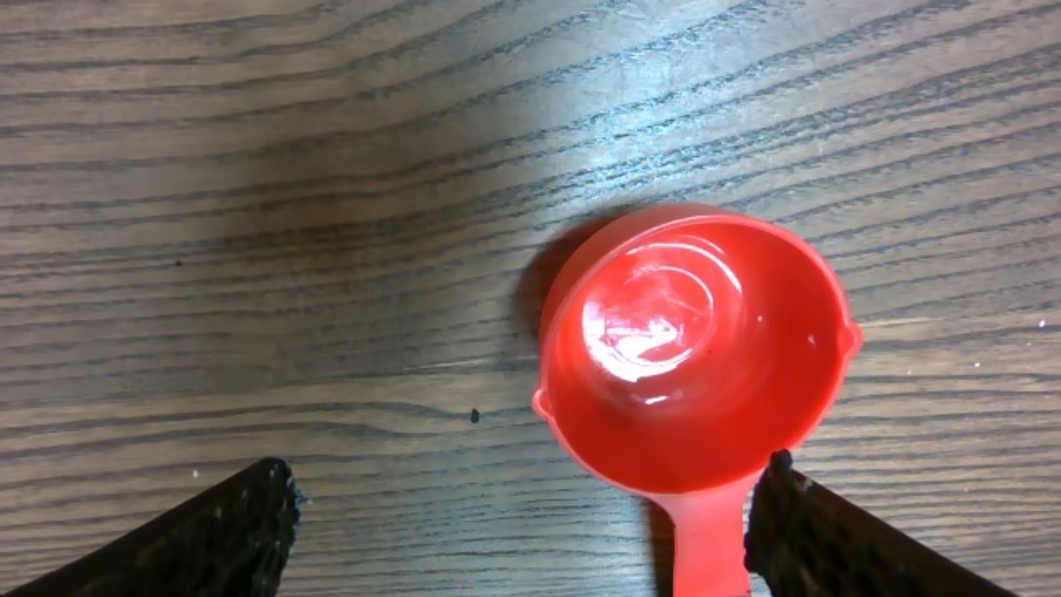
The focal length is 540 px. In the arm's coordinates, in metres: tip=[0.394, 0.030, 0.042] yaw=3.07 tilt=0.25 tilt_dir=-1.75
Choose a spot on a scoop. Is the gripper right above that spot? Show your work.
Scoop: pixel (698, 349)
Going straight down, the gripper lands at: (524, 390)
Error right in the picture ≈ 0.044 m
Error up in the picture ≈ 0.012 m
Picture right, in the arm's axes = (cos(yaw), sin(yaw)) = (cos(3.07), sin(3.07)) = (-0.997, 0.072)
Picture up, in the arm's axes = (-sin(yaw), cos(yaw)) = (-0.072, -0.997)
Move = error right × picture right + error up × picture up = 0.044 × (-0.997, 0.072) + 0.012 × (-0.072, -0.997) = (-0.045, -0.009) m
Goal = tip + move = (0.394, 0.030) + (-0.045, -0.009) = (0.349, 0.021) m
Length of the move = √((-0.045)² + (-0.009)²) = 0.046 m
Lined up (within 0.02 m)? 0.046 ≥ 0.02, so no
